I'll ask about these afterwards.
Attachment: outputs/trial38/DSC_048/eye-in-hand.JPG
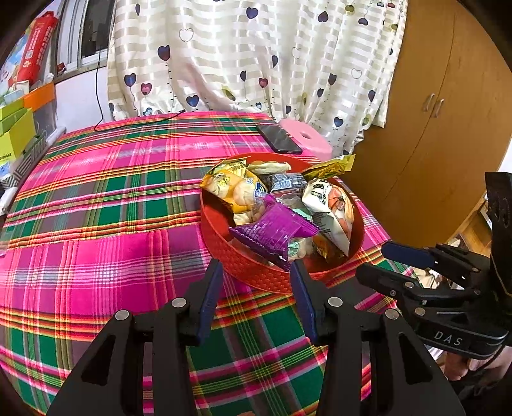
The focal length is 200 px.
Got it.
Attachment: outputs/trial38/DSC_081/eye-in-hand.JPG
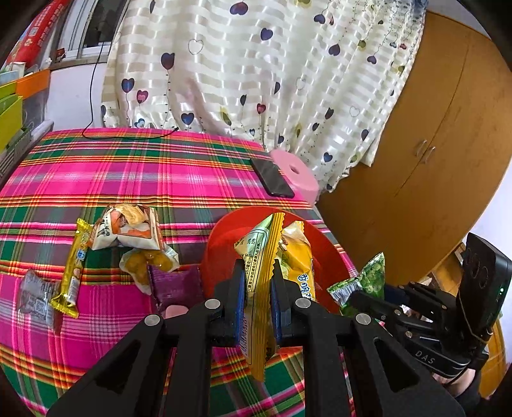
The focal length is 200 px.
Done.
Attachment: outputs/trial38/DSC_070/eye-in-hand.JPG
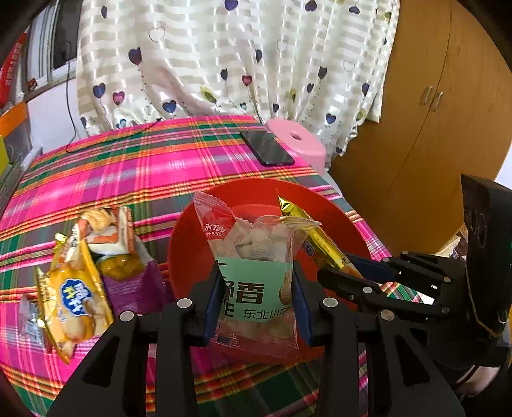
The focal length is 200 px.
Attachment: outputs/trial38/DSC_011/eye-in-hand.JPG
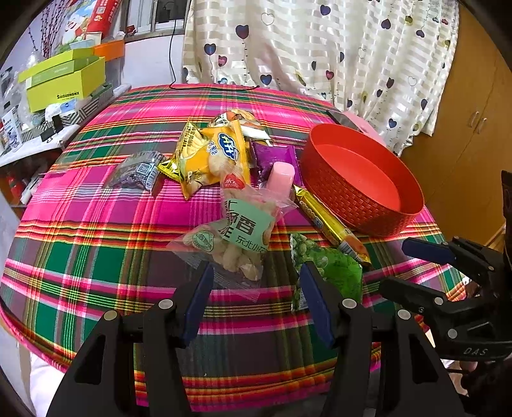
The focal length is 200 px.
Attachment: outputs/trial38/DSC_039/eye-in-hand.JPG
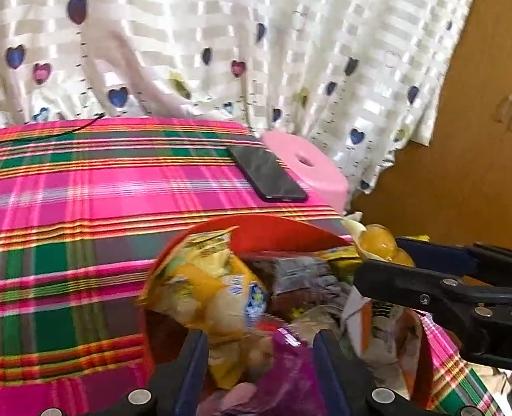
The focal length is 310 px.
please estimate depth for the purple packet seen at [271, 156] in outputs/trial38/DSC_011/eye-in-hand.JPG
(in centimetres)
23.7 cm
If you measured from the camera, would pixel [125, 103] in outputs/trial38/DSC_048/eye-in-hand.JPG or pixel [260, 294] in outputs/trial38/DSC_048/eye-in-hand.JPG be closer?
Pixel [260, 294] in outputs/trial38/DSC_048/eye-in-hand.JPG
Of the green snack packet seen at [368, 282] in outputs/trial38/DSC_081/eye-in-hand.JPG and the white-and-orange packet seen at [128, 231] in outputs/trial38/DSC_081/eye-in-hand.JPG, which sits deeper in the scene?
The white-and-orange packet
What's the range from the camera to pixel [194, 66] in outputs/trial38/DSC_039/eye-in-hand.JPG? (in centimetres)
61.5 cm
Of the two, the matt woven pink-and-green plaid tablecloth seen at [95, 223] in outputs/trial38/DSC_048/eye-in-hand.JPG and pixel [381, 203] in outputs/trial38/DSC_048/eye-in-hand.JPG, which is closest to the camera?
The matt woven pink-and-green plaid tablecloth seen at [95, 223] in outputs/trial38/DSC_048/eye-in-hand.JPG
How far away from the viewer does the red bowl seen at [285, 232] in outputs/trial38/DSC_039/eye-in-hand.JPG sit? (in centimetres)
28.3 cm
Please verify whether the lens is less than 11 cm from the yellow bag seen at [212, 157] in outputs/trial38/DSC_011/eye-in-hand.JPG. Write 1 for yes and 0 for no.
0
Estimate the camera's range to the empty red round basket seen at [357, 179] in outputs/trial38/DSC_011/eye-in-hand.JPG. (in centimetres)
29.5 cm
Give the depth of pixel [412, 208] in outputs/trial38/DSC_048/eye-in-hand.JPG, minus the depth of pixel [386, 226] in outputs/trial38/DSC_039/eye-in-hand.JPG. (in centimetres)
-30.1 cm
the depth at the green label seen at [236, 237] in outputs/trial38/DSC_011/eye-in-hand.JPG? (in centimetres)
14.2 cm
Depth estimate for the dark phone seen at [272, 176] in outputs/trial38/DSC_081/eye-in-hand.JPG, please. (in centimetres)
50.5 cm
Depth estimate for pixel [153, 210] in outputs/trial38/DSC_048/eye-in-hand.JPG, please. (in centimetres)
25.2 cm
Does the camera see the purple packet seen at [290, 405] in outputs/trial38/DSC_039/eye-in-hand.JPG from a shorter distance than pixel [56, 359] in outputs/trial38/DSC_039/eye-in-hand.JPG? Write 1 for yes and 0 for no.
1
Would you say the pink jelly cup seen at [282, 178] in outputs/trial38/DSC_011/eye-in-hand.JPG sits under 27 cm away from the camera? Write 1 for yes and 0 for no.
1
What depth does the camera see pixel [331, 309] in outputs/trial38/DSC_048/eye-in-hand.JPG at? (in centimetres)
7.1 cm
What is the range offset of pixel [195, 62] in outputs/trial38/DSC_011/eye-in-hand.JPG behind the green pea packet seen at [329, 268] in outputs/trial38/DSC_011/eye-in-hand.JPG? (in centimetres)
40.4 cm
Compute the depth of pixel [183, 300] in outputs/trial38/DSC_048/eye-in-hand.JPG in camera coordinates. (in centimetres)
7.7 cm
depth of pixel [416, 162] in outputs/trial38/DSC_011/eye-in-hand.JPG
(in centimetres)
79.0 cm
